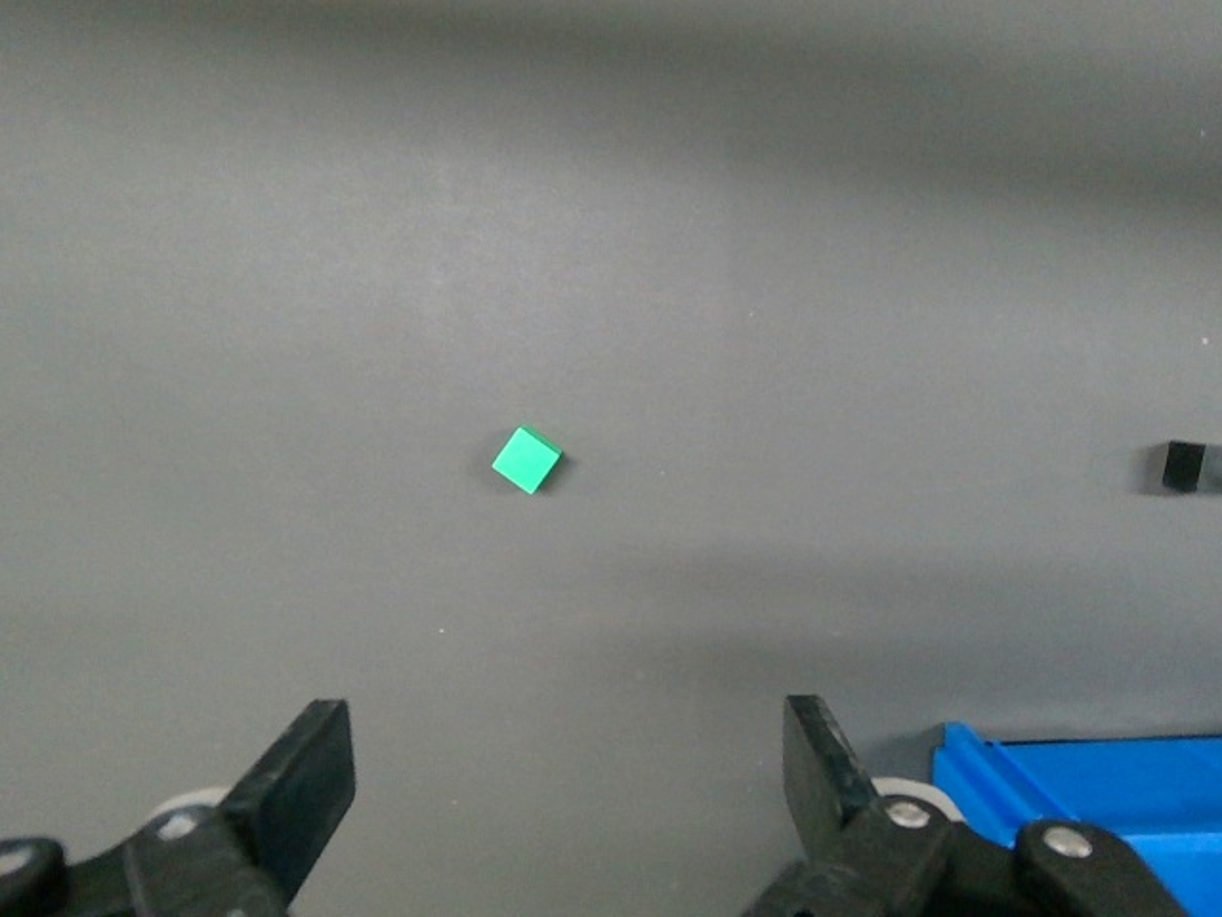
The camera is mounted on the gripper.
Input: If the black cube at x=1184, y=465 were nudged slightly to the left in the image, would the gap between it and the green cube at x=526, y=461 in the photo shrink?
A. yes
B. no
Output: A
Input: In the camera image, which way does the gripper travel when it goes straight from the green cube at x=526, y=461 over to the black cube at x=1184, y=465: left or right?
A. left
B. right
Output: B
